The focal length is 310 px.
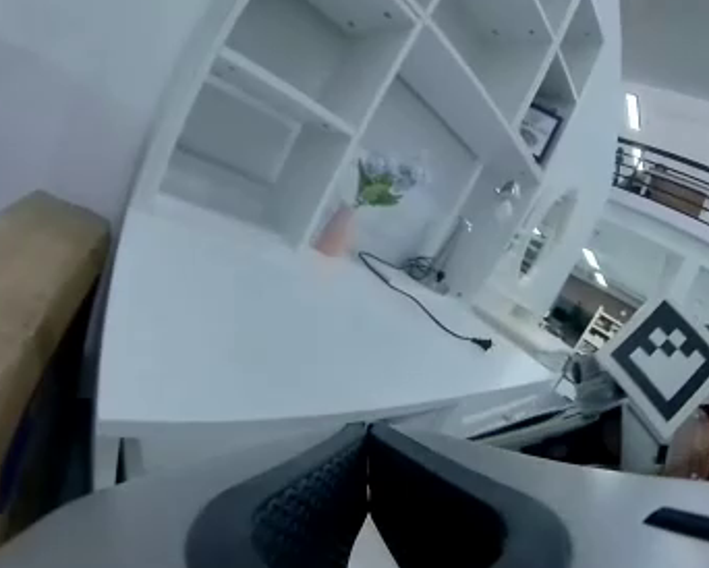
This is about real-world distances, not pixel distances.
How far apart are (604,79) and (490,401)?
196.7 cm

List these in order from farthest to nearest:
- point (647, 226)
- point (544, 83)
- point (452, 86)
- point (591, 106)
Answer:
1. point (647, 226)
2. point (591, 106)
3. point (544, 83)
4. point (452, 86)

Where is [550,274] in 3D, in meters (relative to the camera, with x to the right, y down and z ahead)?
(1.394, -0.056, 2.008)

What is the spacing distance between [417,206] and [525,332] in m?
0.853

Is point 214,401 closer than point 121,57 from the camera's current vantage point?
Yes

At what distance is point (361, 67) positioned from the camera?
1.774 feet

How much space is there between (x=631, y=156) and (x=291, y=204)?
513.4 cm

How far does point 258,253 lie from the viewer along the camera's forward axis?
482mm

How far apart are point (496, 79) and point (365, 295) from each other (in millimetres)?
734

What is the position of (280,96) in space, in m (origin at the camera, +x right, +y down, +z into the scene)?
(-0.120, -0.301, 0.450)

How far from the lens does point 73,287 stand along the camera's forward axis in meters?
0.330

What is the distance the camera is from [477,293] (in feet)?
3.351

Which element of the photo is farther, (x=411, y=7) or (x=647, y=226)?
(x=647, y=226)

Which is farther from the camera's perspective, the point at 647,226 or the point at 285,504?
the point at 647,226

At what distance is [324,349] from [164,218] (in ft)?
0.988

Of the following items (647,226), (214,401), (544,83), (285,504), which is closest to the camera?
(285,504)

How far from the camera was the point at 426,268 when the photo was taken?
1.012 m

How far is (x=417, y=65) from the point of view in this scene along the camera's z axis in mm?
624

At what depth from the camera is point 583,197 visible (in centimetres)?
177.5

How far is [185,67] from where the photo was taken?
0.403 m

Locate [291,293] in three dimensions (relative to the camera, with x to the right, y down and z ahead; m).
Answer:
(-0.085, 0.013, 0.416)

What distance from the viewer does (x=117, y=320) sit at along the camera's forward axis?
197 mm

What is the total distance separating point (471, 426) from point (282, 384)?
1.281 feet
